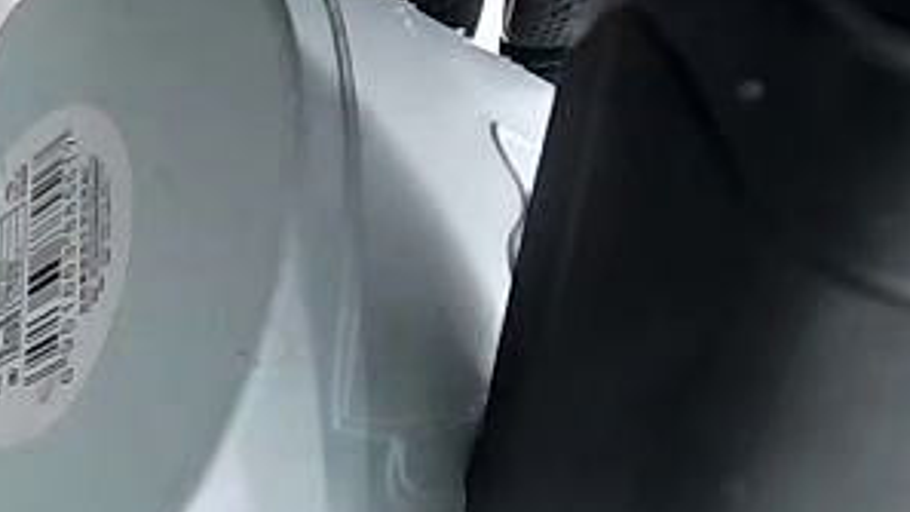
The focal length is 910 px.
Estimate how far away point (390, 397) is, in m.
0.070
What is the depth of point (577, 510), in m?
0.059
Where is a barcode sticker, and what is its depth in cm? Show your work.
Location: (44, 252)
Edge pixels: (1, 442), (80, 107)
Apparent size = √((80 − 1)² + (442 − 107)²) = 344 px
Physical size ≈ 3.1 cm
Distance from the camera = focal length × physical size / apparent size = 910 × 3.1 / 344 = 8.2 cm
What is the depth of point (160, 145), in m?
0.076
